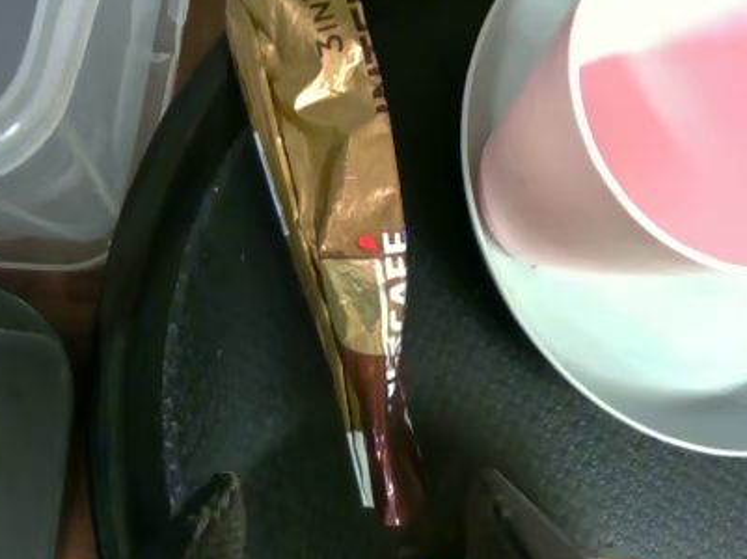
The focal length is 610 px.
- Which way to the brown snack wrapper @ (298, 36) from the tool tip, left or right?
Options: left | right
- left
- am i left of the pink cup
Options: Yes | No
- Yes
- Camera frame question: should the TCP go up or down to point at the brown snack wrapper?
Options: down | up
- up
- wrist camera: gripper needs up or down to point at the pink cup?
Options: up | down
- up
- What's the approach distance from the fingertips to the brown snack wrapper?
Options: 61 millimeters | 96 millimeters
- 96 millimeters
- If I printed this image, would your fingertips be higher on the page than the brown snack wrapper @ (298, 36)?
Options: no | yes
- no
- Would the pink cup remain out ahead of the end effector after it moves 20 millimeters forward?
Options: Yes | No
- Yes
